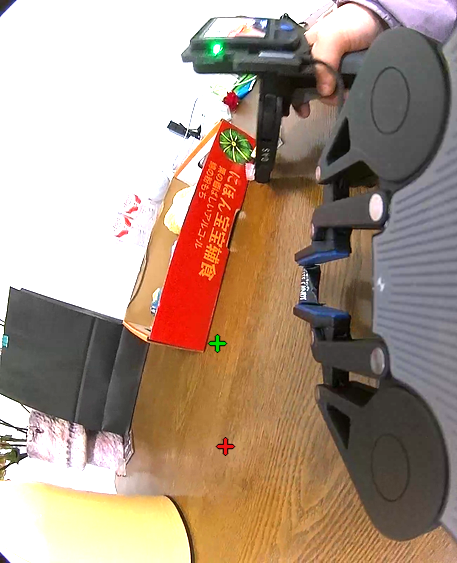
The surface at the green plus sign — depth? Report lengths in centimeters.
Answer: Around 28.5 cm.
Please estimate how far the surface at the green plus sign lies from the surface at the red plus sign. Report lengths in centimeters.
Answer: Around 11.3 cm.
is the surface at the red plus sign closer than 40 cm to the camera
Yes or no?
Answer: Yes.
